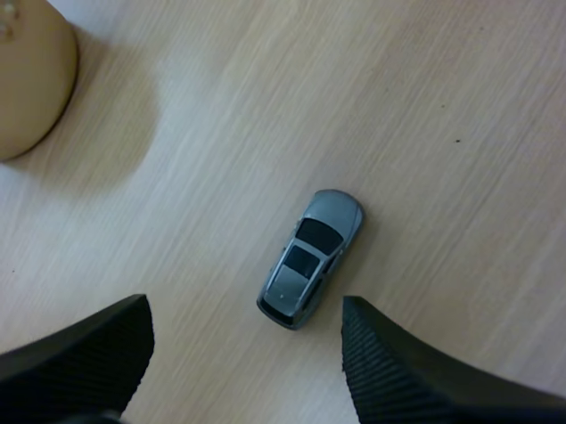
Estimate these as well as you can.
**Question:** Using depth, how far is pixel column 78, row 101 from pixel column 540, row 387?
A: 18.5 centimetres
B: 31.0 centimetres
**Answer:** B

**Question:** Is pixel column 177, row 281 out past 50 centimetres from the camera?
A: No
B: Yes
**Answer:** A

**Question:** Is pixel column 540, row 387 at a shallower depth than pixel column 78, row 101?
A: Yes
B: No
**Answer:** A

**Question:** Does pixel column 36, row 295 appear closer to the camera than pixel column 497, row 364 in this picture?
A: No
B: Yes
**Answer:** A

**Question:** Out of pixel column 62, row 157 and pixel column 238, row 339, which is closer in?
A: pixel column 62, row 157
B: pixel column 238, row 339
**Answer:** B

